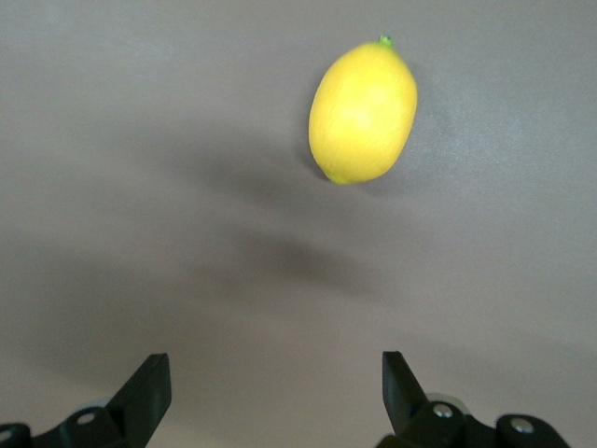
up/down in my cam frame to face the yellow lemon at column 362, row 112 up
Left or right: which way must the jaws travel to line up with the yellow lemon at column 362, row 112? right
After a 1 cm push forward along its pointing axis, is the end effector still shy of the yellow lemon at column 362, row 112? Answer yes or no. yes
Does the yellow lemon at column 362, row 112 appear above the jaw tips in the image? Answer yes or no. yes
